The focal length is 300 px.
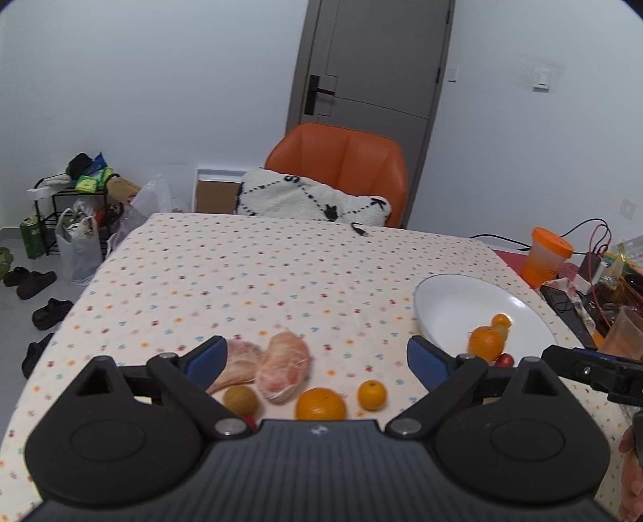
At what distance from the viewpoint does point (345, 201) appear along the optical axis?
2.974 ft

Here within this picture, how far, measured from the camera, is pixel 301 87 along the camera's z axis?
1435mm

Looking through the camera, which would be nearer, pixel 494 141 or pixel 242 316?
pixel 242 316

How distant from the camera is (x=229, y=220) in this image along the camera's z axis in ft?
1.674

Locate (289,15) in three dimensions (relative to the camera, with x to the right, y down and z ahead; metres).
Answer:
(-0.163, -1.385, 1.200)

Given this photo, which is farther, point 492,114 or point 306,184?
point 492,114

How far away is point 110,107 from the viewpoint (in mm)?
1258

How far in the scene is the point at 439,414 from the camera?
0.208ft

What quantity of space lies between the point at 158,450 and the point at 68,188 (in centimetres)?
197.3

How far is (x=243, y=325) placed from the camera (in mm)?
297

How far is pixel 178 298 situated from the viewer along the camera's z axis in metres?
0.312

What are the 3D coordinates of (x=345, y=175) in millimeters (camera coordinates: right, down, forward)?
(91, -317, 987)

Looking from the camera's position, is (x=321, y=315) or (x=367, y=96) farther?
(x=367, y=96)

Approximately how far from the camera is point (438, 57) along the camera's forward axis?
1403 millimetres

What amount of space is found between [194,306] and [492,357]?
1.056 feet

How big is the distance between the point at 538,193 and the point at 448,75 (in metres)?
1.018

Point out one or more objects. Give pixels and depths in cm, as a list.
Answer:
- white cushion [310, 199]: 88.3 cm
- dotted tablecloth [249, 277]: 37.2 cm
- orange chair [342, 161]: 98.1 cm
- small kumquat [372, 394]: 22.4 cm
- plate [450, 305]: 36.4 cm
- brown round fruit [240, 400]: 19.9 cm

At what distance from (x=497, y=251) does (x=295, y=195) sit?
1.912 feet
